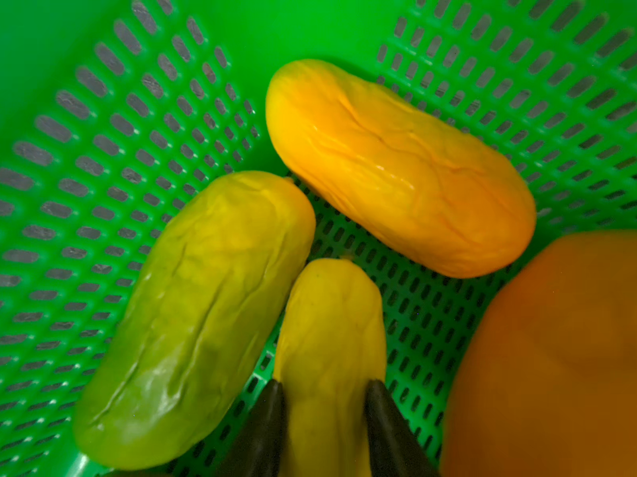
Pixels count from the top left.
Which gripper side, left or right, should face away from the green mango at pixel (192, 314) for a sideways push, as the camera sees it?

right

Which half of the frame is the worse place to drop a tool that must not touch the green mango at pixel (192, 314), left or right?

left

